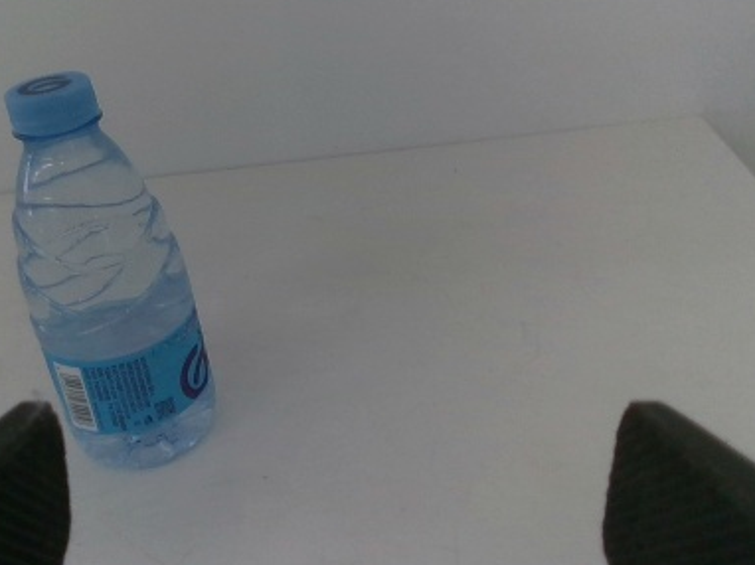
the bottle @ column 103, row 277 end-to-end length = 16.6 centimetres
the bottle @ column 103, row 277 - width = 6.2 centimetres
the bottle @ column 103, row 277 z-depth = 34.0 centimetres
